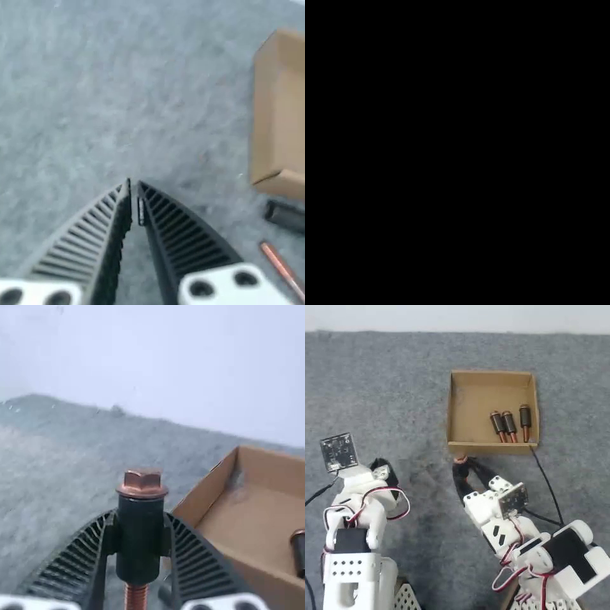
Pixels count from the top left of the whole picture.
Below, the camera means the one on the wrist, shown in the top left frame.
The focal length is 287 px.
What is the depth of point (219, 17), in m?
0.325
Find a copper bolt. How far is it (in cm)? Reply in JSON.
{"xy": [282, 268], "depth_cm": 20.0}
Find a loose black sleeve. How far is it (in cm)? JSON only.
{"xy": [289, 217], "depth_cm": 21.1}
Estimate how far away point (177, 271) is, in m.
0.083
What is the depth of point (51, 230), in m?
0.181
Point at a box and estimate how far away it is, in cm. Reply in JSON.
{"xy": [273, 127], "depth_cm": 21.6}
